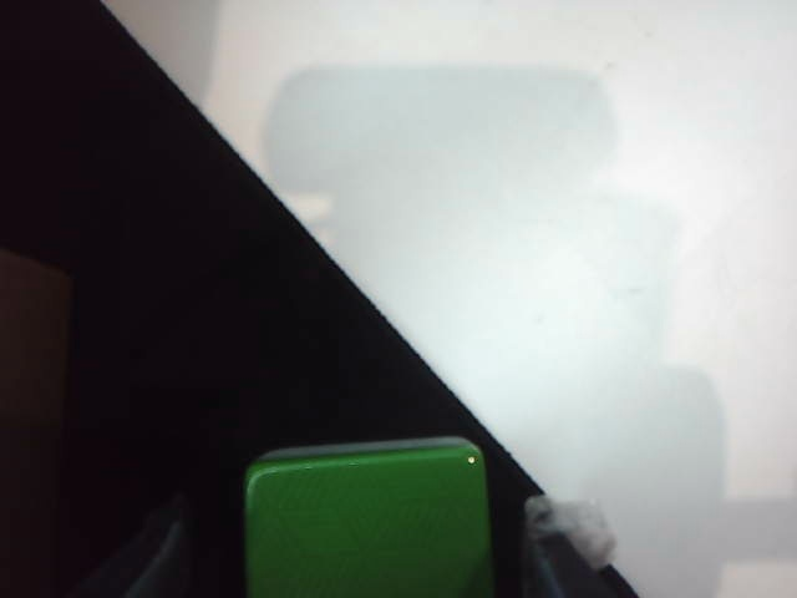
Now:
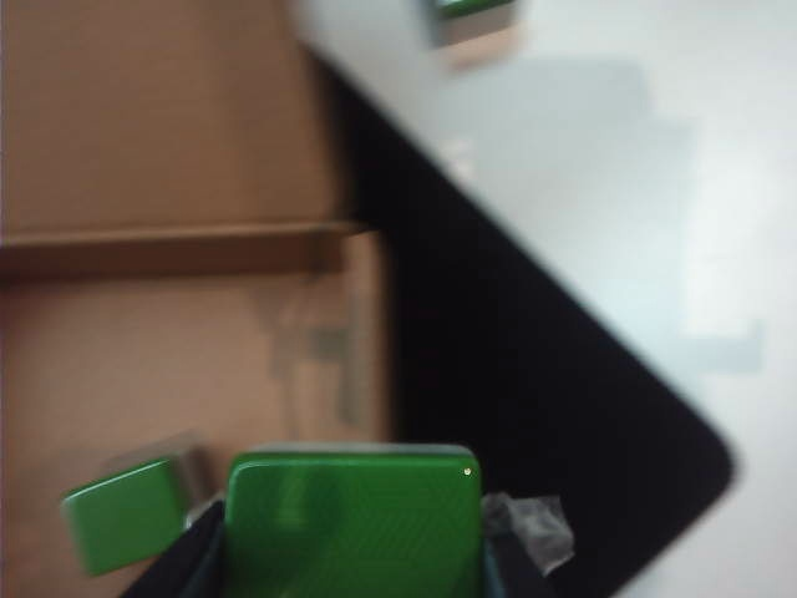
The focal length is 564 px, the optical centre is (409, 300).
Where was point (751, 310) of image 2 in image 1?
[668, 379]
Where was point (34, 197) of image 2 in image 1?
out of view
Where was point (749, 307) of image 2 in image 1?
[664, 373]
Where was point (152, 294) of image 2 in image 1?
out of view
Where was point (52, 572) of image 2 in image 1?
out of view
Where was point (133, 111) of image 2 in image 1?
out of view
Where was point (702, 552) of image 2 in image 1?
out of view
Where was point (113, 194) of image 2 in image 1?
out of view
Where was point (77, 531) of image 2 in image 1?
out of view
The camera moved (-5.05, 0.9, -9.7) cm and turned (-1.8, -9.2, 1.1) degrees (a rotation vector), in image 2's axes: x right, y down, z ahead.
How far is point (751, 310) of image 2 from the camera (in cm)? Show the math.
Match in image 1: (668, 379)
Lens distortion: small
Without the rotation = (668, 379) rotated by (1.8, 9.2, -1.1) degrees = (788, 361)
Shift in y = 361 - 310 = 51 px
Pixels from centre = 361 - 300 = 61 px
Depth = (focal length * move down - pixels from centre * move ahead) / shift = (564 * 0.9 - 61 * (-9.7)) / 51 = (507.6 - (-591.7)) / 51 = 1099.3 / 51 = 21.6 cm
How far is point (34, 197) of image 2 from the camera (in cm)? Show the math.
Match in image 1: out of view, so can't triangulate
Estimated depth ~ 18.1 cm
